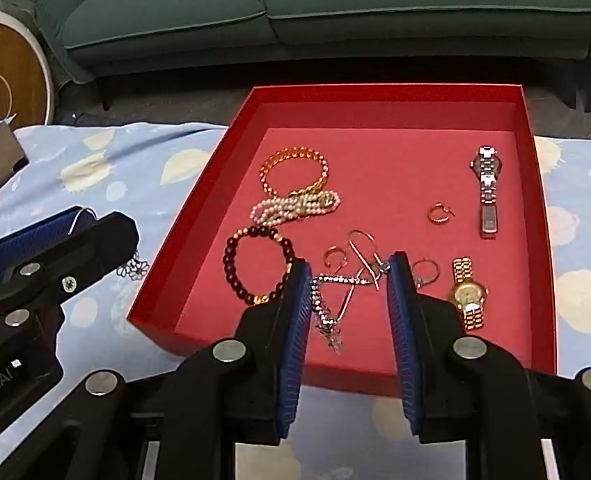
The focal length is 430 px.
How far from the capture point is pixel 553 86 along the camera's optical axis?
2.900ft

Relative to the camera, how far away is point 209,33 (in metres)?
0.884

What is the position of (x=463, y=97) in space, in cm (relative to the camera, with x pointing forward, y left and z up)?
(31.7, -13.7, 11.5)

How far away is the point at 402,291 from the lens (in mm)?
105

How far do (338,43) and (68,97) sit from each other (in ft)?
3.999

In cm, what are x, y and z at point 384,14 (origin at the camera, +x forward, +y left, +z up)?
(72.5, -16.6, 42.8)

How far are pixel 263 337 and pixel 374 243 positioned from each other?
0.721 ft

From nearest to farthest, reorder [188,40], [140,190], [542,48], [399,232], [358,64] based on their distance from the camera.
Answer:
[399,232]
[140,190]
[542,48]
[188,40]
[358,64]

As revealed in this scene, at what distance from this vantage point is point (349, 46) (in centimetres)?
84.2

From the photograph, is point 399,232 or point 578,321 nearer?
point 578,321

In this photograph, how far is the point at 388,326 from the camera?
26.0 centimetres

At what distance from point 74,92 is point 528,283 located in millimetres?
1740

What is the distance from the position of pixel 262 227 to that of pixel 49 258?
8.48 inches

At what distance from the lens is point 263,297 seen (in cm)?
29.0

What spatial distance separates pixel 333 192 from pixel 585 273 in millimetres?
197

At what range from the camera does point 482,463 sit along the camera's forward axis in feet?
0.181

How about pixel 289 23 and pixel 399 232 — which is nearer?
pixel 399 232

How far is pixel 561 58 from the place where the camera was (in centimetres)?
72.9

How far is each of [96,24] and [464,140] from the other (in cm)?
108.1

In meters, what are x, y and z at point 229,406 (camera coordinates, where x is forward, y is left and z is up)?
(0.075, 0.013, -0.031)

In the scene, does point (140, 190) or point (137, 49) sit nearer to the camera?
point (140, 190)

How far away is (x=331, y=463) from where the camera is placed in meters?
0.218

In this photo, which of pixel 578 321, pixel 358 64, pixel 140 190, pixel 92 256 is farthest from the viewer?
pixel 358 64
